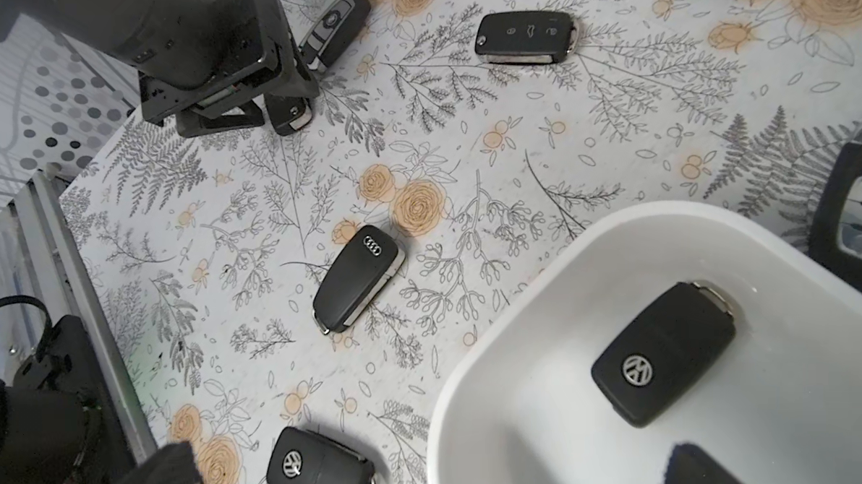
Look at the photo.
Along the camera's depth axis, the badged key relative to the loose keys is closer.
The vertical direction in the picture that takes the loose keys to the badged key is down.
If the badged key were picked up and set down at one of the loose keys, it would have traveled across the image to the left.
